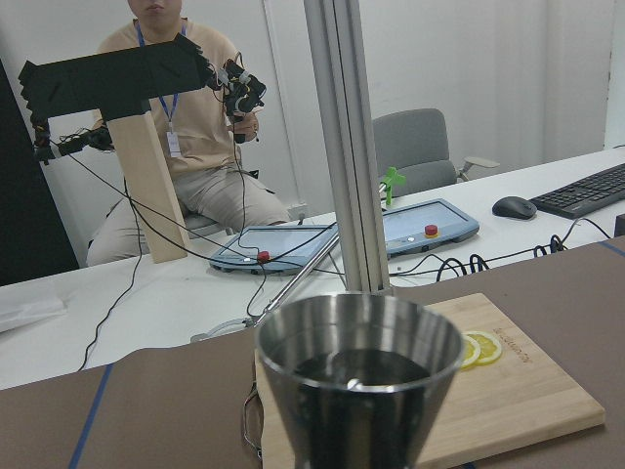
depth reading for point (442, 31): 251 cm
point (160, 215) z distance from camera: 121 cm
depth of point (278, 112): 247 cm
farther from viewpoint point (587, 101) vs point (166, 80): point (587, 101)
